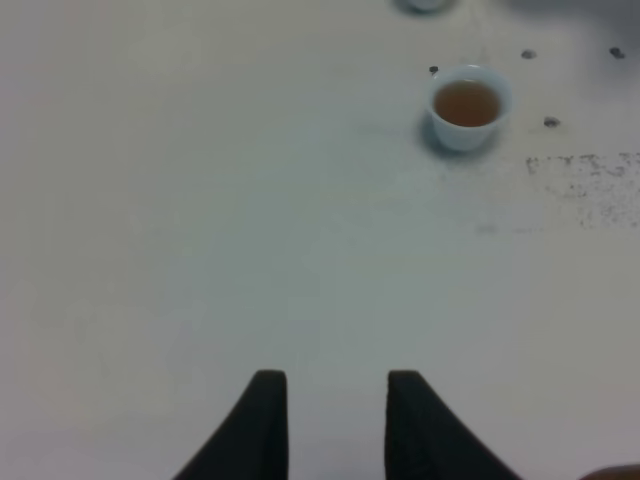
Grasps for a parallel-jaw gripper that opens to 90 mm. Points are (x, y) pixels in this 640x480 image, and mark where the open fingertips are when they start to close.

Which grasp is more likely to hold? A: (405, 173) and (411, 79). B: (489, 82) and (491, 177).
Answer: B

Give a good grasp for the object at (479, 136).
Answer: [[405, 116], [520, 135]]

